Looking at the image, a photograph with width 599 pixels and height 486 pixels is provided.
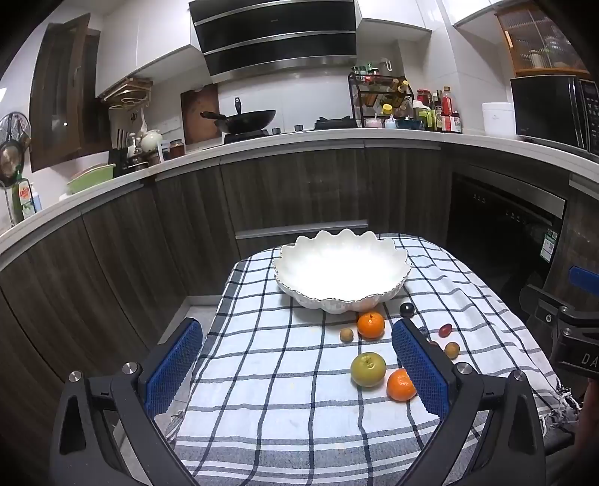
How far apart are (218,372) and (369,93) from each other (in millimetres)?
1347

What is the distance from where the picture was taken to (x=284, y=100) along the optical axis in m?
1.17

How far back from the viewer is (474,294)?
36.6 cm

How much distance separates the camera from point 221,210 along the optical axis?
3.111 feet

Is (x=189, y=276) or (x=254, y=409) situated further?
(x=189, y=276)

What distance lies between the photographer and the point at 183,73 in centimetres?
101.8

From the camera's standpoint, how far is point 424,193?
0.87 meters

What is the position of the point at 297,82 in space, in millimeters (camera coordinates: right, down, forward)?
(3, -1044, 1102)

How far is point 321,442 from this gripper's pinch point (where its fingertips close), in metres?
0.20

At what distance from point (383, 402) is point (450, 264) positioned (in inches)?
15.70

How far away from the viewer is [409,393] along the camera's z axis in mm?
221

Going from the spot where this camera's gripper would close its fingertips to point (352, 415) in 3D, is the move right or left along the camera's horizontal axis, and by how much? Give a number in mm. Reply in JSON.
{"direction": "right", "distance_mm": 70}

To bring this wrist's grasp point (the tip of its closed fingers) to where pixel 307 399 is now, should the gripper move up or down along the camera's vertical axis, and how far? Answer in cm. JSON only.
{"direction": "down", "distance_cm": 15.7}

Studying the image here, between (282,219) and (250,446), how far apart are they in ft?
2.80

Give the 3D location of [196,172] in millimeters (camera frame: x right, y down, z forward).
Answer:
(-425, -352, 865)

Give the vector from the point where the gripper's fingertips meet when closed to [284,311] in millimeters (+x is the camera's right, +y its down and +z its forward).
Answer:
(-24, 74, 306)

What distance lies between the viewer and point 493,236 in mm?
579

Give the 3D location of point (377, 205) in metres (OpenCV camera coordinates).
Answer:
(0.338, -0.210, 0.914)

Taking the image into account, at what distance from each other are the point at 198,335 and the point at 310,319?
1.080ft

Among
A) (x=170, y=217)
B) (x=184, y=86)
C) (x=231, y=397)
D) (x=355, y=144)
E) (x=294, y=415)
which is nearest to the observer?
(x=294, y=415)

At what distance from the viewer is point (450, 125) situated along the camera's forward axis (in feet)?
2.46

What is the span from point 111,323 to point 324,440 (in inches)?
31.69

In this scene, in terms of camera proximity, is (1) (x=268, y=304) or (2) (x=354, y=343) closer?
(2) (x=354, y=343)

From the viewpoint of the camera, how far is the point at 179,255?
106.1cm

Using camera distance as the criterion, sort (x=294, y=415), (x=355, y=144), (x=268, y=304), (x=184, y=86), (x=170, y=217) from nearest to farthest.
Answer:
(x=294, y=415)
(x=268, y=304)
(x=355, y=144)
(x=170, y=217)
(x=184, y=86)

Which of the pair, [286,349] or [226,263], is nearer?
[286,349]

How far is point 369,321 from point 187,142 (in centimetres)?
150.7
